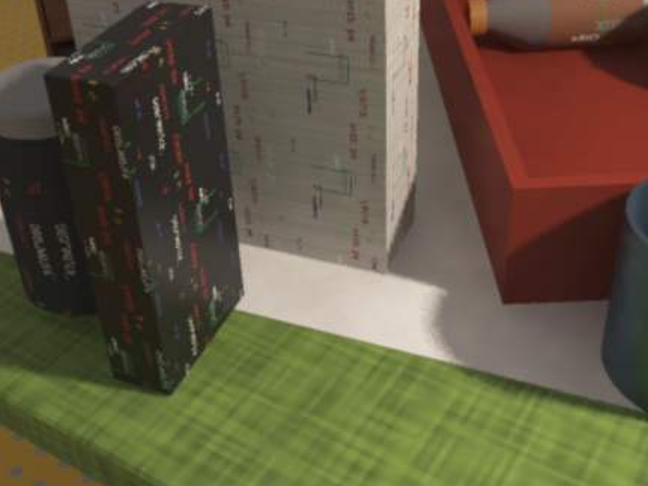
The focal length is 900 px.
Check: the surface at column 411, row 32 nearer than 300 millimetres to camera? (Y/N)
N
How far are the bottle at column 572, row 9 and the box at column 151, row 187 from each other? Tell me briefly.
Straight line: 440 millimetres.
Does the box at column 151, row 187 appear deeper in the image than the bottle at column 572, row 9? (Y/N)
N
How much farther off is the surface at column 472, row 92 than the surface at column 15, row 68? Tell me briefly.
Around 88 millimetres, I think.
